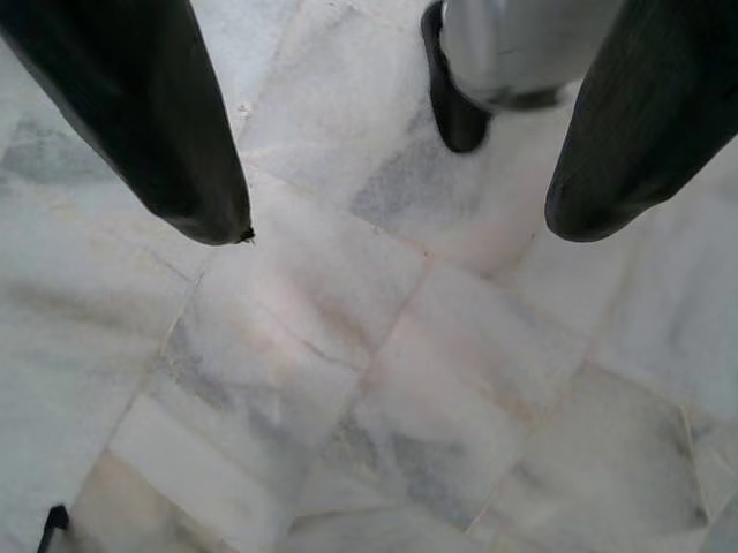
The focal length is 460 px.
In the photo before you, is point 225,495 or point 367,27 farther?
point 225,495

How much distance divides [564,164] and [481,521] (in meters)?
0.748

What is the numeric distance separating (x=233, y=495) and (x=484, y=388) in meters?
0.422

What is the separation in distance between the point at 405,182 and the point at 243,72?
259mm

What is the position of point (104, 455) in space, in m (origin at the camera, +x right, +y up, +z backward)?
(-0.412, -0.263, -0.705)

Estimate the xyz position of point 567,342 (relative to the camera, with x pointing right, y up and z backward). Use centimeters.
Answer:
(28.6, -8.2, -66.2)

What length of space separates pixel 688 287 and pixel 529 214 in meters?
0.254

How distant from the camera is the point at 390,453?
0.695 meters

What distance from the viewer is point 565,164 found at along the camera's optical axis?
3.60 inches

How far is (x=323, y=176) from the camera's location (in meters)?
0.626

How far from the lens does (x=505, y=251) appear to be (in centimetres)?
64.0

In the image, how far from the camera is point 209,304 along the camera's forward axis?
2.174ft

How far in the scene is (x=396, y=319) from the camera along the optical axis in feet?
2.166

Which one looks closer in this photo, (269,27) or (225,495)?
(269,27)

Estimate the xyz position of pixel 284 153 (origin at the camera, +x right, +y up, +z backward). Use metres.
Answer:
(-0.116, 0.179, -0.620)

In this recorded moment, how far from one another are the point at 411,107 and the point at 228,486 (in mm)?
621

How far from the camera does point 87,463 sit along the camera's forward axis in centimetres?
70.8

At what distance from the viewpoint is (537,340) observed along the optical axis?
2.172 feet

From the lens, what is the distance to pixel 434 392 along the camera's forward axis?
0.678m

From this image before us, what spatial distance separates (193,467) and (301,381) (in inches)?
8.74
